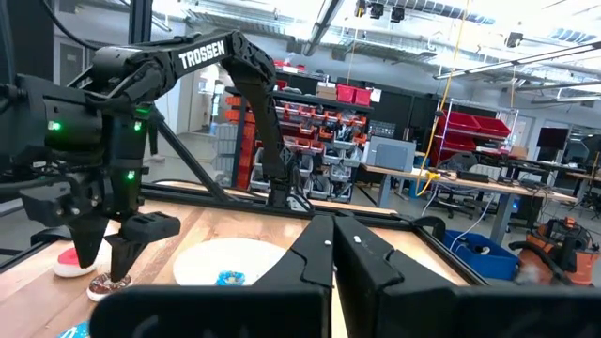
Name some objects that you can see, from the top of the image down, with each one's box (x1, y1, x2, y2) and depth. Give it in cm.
1. red storage bin: [354, 88, 371, 106]; 243.1 cm
2. red storage bin: [438, 112, 481, 132]; 346.4 cm
3. black monitor: [537, 128, 569, 149]; 353.3 cm
4. red storage bin: [435, 133, 476, 151]; 352.4 cm
5. gray metal box: [366, 136, 416, 172]; 229.0 cm
6. black office chair: [430, 153, 478, 220]; 278.3 cm
7. wooden workbench: [362, 164, 577, 245]; 265.5 cm
8. wooden workbench: [0, 201, 467, 338]; 35.5 cm
9. orange shop vacuum: [509, 217, 600, 286]; 219.6 cm
10. blue plastic bin: [443, 230, 518, 280]; 231.9 cm
11. white round plate: [173, 238, 286, 285]; 47.9 cm

